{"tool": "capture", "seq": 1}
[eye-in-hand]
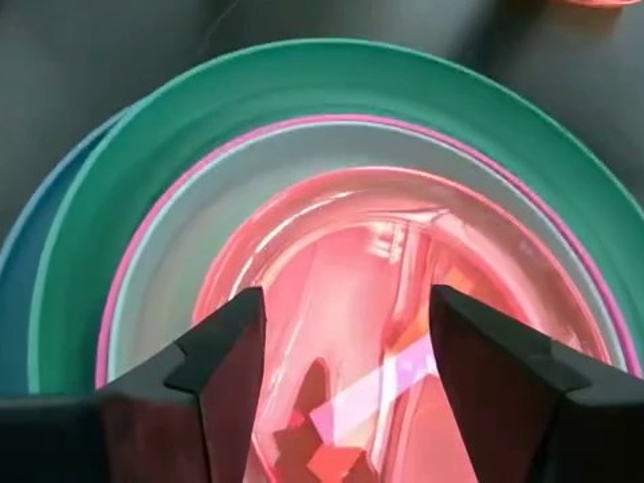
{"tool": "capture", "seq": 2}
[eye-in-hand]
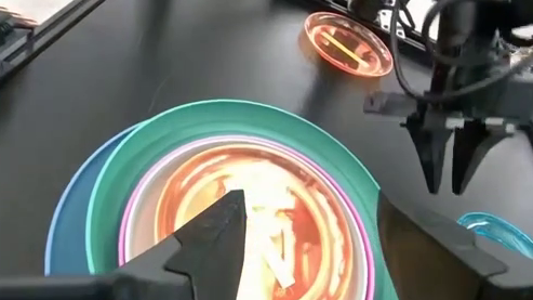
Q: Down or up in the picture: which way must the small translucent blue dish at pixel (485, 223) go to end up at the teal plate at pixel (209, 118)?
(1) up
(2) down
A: (1) up
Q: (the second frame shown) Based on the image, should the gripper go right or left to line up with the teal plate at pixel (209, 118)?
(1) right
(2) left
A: (2) left
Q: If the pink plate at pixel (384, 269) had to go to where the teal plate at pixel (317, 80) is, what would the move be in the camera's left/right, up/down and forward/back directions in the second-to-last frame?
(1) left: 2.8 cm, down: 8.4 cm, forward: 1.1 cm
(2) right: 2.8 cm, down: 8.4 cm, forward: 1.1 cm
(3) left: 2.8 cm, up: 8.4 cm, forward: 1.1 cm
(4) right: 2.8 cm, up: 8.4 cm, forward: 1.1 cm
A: (3) left: 2.8 cm, up: 8.4 cm, forward: 1.1 cm
